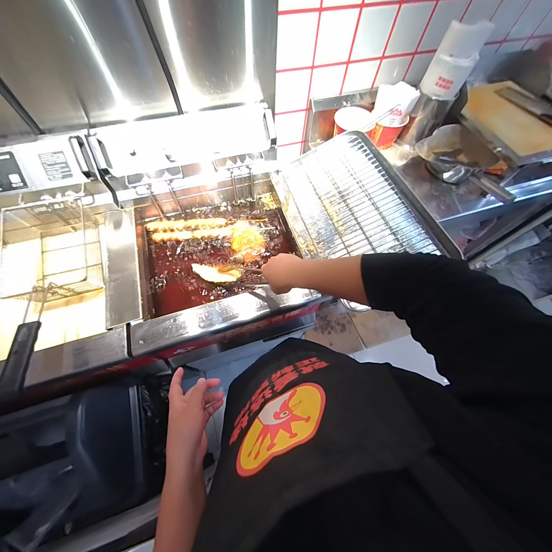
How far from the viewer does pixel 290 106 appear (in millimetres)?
817

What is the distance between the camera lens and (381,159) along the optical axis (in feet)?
2.157

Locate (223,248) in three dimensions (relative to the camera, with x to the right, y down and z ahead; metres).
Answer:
(-0.167, -0.087, 0.745)

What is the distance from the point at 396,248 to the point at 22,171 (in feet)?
3.180

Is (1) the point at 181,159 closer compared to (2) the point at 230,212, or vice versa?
(1) the point at 181,159

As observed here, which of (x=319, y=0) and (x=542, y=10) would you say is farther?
(x=542, y=10)

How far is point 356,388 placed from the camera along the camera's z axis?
243mm

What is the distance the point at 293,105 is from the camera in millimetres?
809

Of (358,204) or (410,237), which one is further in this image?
(358,204)

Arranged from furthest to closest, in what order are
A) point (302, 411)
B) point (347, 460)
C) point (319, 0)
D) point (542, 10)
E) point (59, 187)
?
point (542, 10) > point (59, 187) > point (319, 0) > point (302, 411) > point (347, 460)

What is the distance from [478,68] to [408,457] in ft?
4.267

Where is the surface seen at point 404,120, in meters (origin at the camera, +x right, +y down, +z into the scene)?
(0.435, -0.525, 0.793)

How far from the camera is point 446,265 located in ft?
0.886

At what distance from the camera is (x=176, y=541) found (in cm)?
26.8

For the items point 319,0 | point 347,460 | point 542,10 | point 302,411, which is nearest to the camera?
point 347,460

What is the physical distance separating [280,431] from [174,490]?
0.576 feet

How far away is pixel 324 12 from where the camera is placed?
596 millimetres

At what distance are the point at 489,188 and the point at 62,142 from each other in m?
1.201

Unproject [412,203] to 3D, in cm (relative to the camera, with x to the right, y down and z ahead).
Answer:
(34.8, -18.4, 59.7)

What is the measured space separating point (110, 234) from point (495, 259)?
5.933 feet

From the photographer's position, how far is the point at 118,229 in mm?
688

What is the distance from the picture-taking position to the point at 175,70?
1.135 metres

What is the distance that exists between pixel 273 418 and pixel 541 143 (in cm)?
117.6
